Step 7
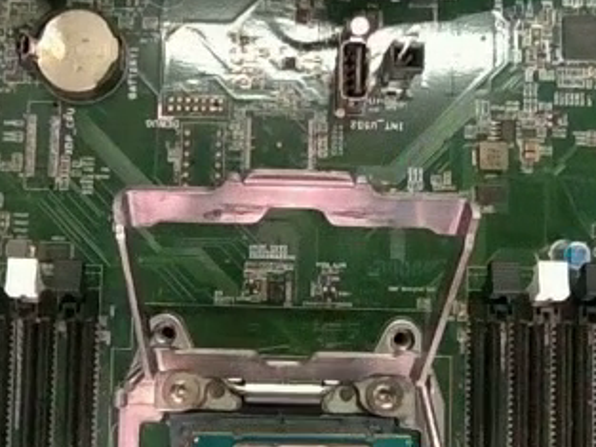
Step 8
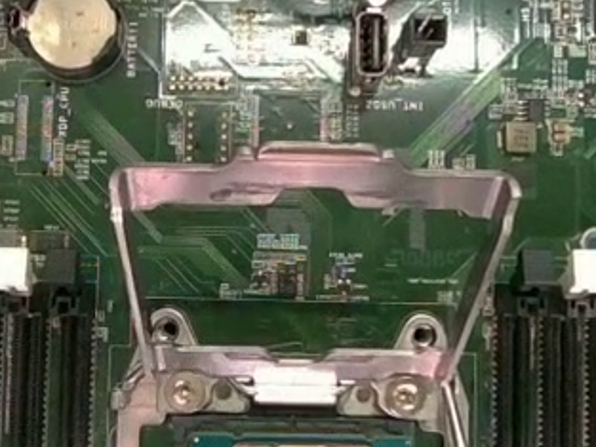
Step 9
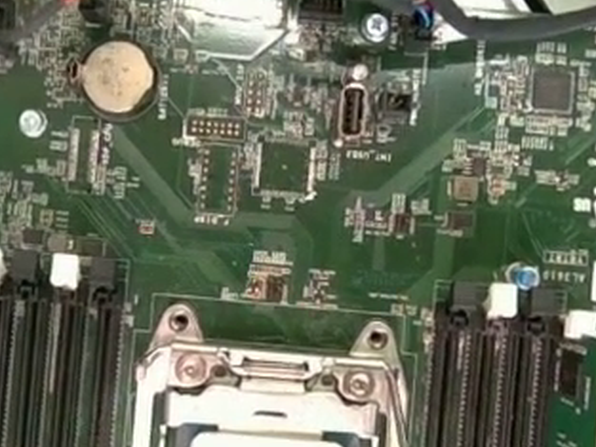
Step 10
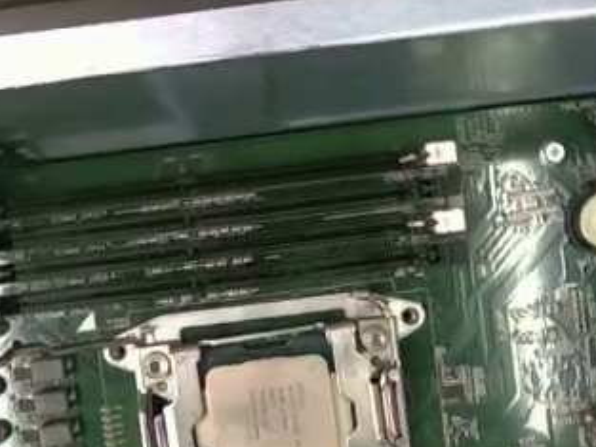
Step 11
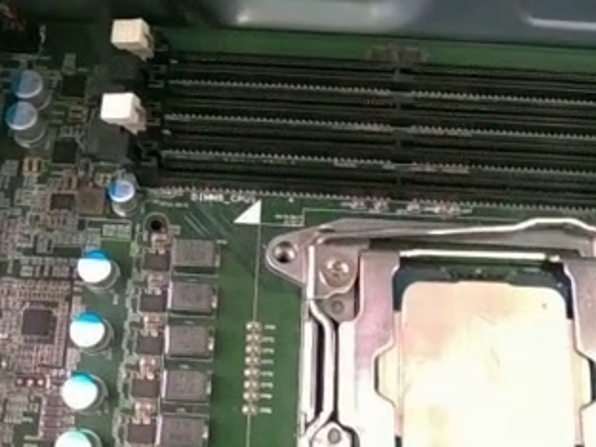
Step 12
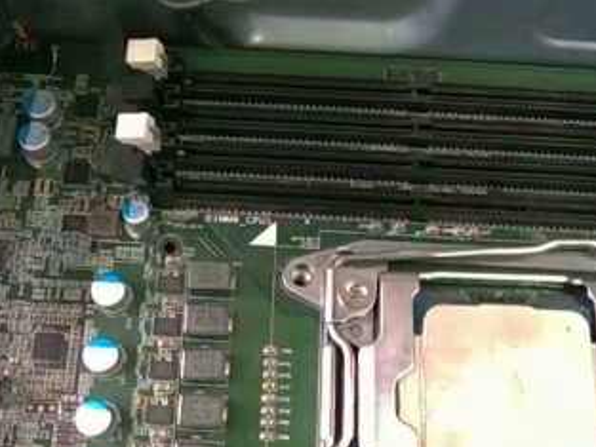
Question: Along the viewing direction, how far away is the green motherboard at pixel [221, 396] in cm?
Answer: 16.5 cm.

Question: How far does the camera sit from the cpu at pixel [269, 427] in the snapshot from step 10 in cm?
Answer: 23.3 cm.

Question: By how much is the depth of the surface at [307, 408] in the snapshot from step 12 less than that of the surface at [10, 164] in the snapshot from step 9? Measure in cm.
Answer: 3.8 cm.

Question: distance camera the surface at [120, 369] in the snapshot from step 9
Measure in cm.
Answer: 20.9 cm.

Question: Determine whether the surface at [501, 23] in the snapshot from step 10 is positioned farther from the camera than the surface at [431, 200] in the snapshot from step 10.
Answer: No.

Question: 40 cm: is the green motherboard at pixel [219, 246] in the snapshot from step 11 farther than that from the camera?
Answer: No.

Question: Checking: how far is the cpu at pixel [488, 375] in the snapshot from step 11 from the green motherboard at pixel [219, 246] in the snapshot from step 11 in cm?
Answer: 7.0 cm.

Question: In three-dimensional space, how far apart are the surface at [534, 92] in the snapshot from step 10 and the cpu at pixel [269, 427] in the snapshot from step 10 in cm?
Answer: 13.0 cm.

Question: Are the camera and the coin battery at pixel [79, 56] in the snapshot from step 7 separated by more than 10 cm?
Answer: Yes.

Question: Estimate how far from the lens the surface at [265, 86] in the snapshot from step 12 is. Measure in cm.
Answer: 19.5 cm.

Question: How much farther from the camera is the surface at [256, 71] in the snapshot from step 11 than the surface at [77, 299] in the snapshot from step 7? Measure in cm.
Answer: 2.9 cm.

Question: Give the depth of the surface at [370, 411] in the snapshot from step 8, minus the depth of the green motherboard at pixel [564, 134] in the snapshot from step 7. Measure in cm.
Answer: -2.6 cm.

